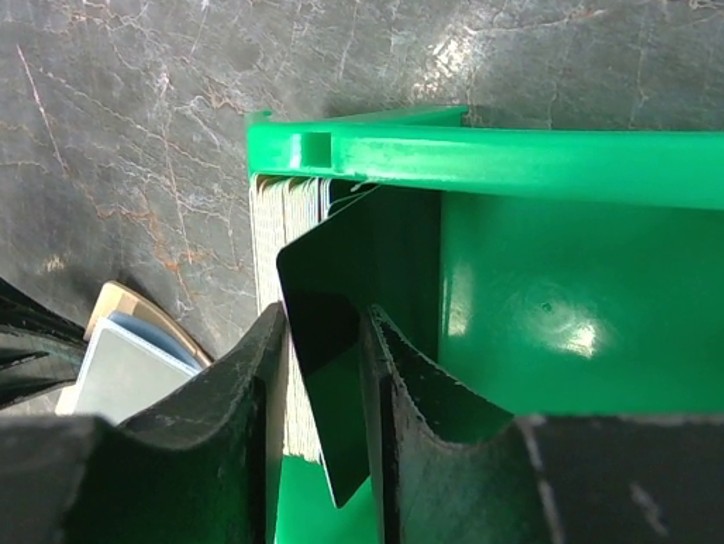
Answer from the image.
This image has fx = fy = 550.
(1) Which one is closer up, the surface at (354, 89) or the tilted dark card at (333, 331)?
a. the tilted dark card at (333, 331)
b. the surface at (354, 89)
Solution: a
(2) Check the photo: how much farther is the surface at (80, 274) than the surface at (224, 374)?
a. 19.3 centimeters
b. 9.2 centimeters
Solution: a
(3) Seen from the camera, which is farther off, the surface at (334, 337) or the surface at (224, 79)?
a. the surface at (224, 79)
b. the surface at (334, 337)
Solution: a
